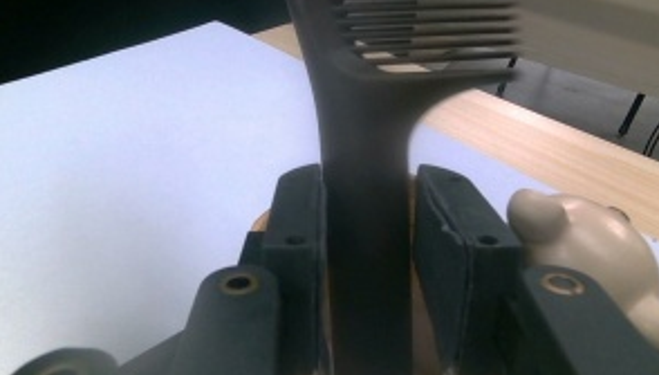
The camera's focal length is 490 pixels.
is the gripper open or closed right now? closed around an object
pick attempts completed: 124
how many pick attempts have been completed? 124 pick attempts
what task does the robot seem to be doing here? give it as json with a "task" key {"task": "holding or moving a comb"}
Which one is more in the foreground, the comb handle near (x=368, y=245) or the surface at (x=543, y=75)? The comb handle near (x=368, y=245).
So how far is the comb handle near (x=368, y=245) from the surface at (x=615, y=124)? 1.783 m.
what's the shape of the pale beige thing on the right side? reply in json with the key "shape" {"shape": "rounded with a bump"}
